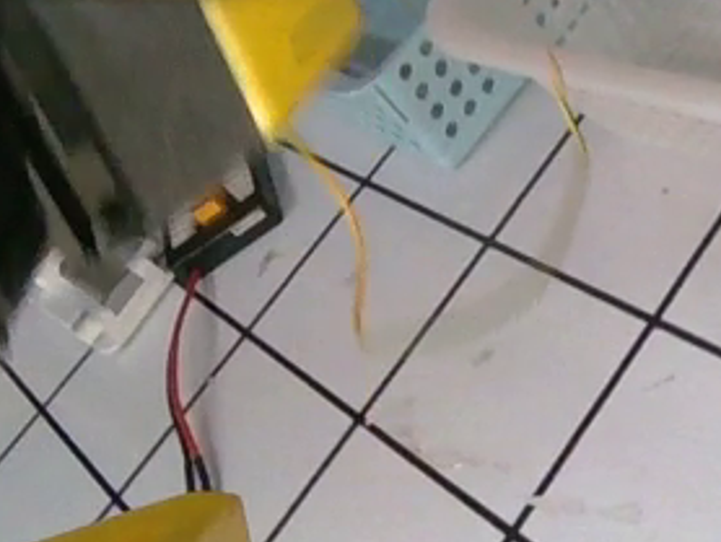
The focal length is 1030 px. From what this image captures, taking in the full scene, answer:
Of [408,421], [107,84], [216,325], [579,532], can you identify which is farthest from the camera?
[216,325]

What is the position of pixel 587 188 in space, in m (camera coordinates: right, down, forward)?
(0.105, -0.038, 0.465)

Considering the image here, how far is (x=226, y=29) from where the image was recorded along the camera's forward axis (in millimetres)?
210

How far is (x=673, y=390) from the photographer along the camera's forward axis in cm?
38.8

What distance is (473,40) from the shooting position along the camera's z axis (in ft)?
1.30

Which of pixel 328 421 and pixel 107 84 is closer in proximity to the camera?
pixel 107 84

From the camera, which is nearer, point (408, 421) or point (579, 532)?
point (579, 532)

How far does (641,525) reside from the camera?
0.37 m

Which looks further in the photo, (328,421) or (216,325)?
(216,325)

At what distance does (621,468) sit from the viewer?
0.39 m

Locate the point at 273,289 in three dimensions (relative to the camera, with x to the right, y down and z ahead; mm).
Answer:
(-44, 8, 552)

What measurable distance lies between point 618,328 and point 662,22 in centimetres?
16.3

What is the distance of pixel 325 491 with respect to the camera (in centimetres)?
46.1

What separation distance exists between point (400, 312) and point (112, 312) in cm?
18.1

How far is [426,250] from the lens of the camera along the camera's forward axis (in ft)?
1.65

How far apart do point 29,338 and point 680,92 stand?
458 mm

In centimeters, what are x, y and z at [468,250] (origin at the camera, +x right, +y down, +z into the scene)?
(5.2, -1.0, 48.7)

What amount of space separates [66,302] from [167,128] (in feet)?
1.37

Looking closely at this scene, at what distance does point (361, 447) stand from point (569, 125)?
0.18 m

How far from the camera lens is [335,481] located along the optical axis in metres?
0.46

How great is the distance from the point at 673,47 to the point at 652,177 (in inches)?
2.86

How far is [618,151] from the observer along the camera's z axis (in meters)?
0.47

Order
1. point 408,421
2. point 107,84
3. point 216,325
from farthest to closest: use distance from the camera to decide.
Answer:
point 216,325, point 408,421, point 107,84
